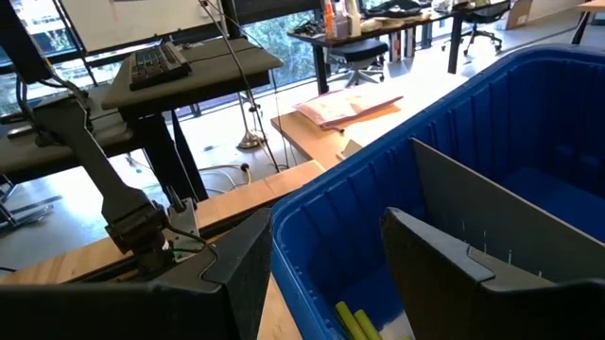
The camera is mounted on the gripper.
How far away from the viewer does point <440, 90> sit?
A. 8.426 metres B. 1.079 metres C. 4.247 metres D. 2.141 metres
B
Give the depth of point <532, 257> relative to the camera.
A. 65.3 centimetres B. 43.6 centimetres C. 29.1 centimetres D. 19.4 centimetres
C
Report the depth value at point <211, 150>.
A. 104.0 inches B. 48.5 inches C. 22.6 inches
A
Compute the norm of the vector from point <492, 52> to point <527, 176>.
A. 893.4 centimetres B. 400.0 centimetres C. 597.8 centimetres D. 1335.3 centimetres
B
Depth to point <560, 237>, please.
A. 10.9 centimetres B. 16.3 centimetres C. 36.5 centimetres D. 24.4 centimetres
D
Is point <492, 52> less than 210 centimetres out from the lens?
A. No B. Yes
A
